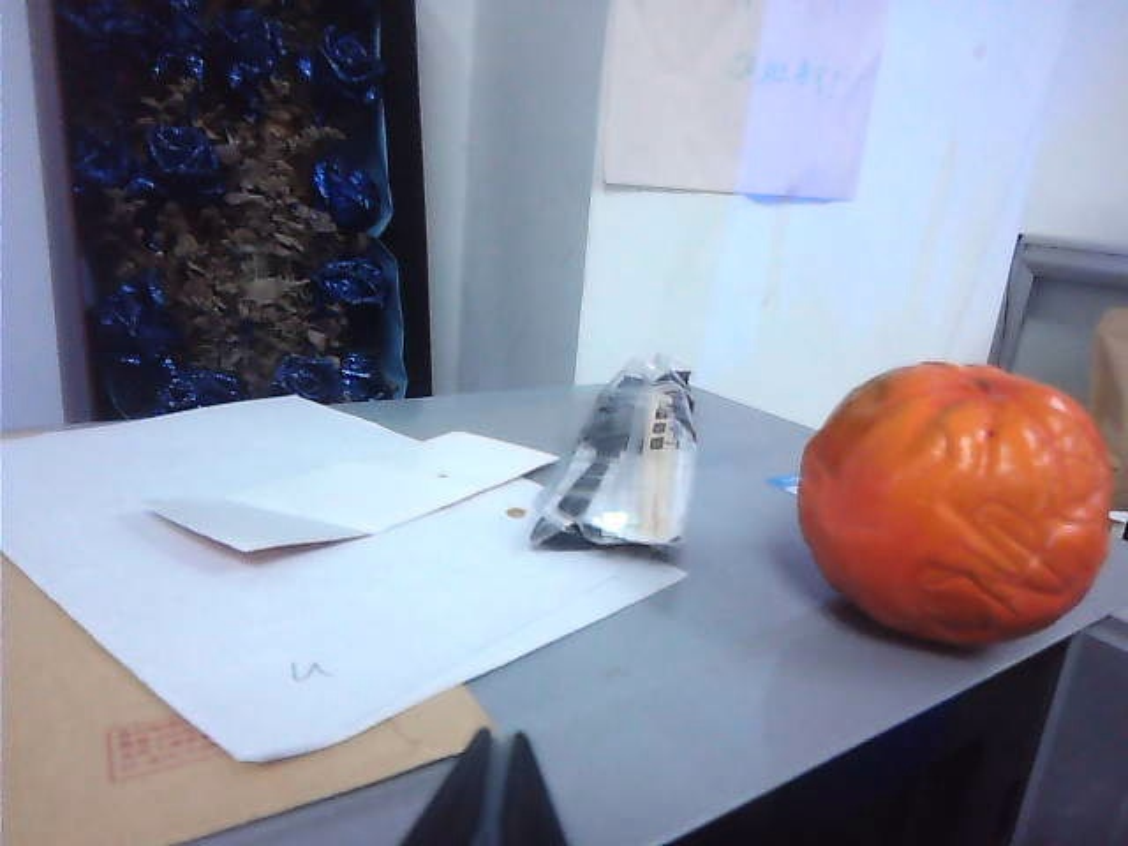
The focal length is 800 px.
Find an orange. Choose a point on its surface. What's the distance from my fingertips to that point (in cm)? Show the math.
Where the fingertips would meet: at (500, 745), depth ≈ 9.5 cm
Orange: at (957, 503), depth ≈ 18.7 cm
Forward = object depth - fingertip depth = 18.7 - 9.5 = 9.2 cm
Right of the fingertips ≈ 9.8 cm
Down from the fingertips ≈ -2.0 cm
Total distance = √(forward² + right² + down²) = √(9.2² + 9.8² + (-2.0)²) = 13.6 cm
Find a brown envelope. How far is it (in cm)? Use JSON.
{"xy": [124, 758], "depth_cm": 14.3}
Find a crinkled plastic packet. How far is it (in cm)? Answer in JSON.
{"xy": [621, 459], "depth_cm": 30.6}
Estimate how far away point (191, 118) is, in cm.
50.1
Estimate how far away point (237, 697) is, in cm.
16.2
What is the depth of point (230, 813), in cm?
13.4
